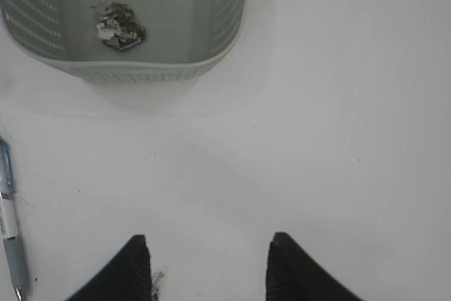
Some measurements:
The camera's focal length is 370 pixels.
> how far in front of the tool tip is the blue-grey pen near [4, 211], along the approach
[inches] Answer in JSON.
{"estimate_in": 6.3}
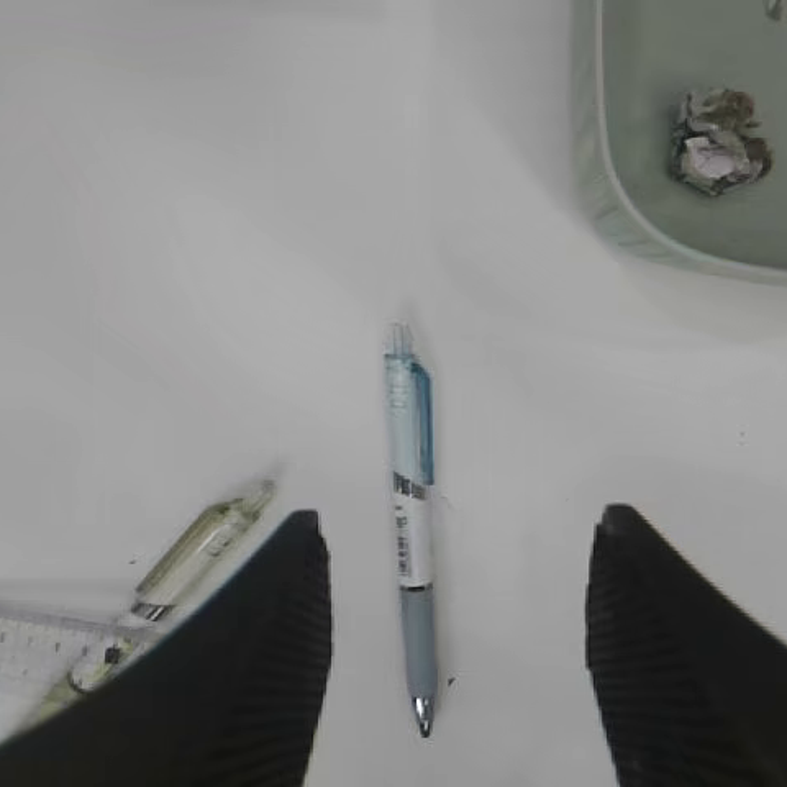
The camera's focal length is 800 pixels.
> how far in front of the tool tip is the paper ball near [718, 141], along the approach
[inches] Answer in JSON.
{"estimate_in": 6.9}
